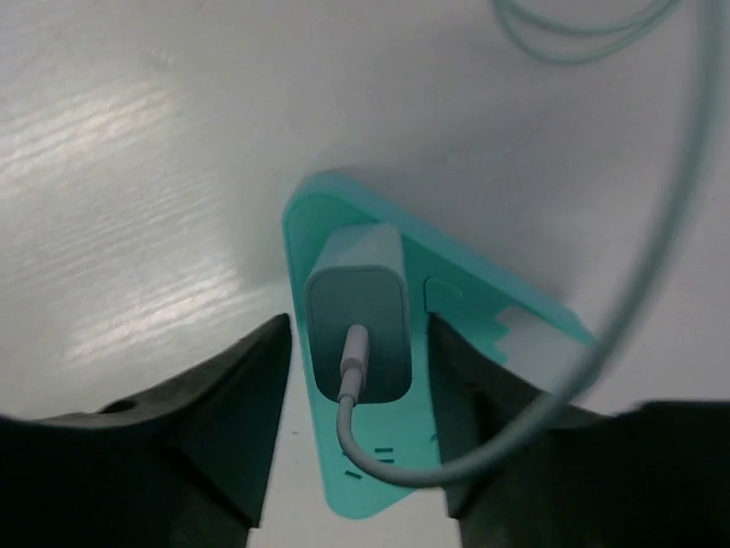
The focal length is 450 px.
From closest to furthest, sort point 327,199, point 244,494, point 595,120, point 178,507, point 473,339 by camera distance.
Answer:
point 178,507
point 244,494
point 327,199
point 473,339
point 595,120

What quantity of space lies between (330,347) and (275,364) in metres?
0.019

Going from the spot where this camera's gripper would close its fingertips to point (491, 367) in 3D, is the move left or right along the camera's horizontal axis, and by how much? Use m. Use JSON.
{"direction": "right", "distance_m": 0.031}

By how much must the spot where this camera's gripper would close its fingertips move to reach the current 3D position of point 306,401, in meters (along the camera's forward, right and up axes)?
(0.063, -0.027, -0.043)

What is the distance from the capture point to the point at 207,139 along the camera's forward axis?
0.544ft

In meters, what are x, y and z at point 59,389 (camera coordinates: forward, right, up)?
(0.189, -0.134, -0.050)

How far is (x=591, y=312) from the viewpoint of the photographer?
0.224 m

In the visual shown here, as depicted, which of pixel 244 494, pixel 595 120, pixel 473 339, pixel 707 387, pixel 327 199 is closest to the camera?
pixel 244 494

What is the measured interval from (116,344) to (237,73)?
12.1 centimetres

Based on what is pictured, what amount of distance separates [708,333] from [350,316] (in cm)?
23.0

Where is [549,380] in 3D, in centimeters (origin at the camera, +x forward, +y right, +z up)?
(18.2, 7.1, -4.4)

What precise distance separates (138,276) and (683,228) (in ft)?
0.821

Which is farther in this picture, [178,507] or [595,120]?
[595,120]

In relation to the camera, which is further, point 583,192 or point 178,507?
point 583,192

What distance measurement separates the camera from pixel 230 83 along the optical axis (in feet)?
0.528

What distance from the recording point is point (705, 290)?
0.233 m

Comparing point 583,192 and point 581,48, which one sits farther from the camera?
point 583,192

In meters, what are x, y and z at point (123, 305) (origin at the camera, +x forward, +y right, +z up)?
(0.182, -0.102, -0.014)

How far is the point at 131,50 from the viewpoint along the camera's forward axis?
152mm

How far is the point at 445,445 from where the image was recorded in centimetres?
11.4

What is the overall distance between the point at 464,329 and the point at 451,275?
2.3 centimetres

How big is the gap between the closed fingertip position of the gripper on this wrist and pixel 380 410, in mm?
50

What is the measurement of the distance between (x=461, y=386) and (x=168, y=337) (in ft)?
0.469

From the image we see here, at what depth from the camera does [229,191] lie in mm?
174

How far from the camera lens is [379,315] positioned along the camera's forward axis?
11.7 centimetres

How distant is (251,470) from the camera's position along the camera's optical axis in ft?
0.344

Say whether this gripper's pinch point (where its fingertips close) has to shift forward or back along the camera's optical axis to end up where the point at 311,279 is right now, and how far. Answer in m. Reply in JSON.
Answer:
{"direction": "back", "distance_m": 0.034}
